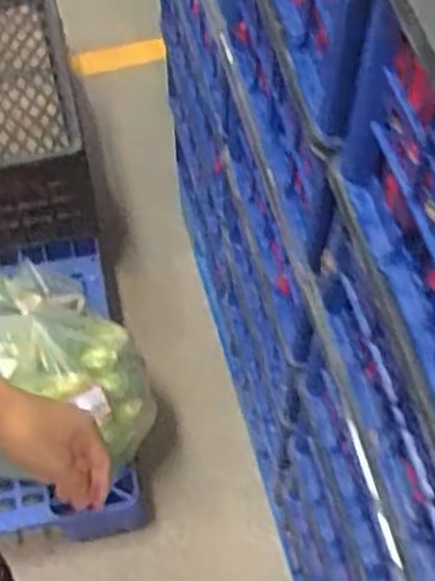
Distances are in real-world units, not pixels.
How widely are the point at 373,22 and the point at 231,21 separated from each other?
1.489ft

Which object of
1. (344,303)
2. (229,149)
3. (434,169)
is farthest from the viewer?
(229,149)

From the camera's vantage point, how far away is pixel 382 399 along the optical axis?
2.043 ft

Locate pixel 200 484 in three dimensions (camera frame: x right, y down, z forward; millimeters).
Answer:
(-33, 366, 1493)

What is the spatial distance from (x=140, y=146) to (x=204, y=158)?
801mm

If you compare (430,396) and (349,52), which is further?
(349,52)

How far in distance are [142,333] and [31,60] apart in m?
0.554

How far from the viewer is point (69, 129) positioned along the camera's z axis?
1.473 m

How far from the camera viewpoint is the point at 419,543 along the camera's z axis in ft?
1.887

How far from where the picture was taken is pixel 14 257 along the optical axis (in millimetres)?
1582

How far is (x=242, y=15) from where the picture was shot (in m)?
0.839

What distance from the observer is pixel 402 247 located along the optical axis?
1.674ft

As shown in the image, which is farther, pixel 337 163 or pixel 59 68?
pixel 59 68

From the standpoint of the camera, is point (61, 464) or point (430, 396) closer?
point (430, 396)

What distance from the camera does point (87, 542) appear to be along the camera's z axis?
1.428 meters

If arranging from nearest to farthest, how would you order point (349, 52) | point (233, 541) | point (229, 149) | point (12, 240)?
point (349, 52), point (229, 149), point (233, 541), point (12, 240)

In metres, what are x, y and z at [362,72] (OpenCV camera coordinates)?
(0.088, -0.130, 0.499)

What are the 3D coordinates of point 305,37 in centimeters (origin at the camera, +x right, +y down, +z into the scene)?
(6.7, -19.0, 63.7)

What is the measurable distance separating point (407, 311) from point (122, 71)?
1.788 m

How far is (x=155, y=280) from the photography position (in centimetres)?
172.1

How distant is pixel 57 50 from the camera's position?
1.587 m

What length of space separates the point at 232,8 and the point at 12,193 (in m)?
0.715

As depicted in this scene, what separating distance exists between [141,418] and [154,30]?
4.668ft
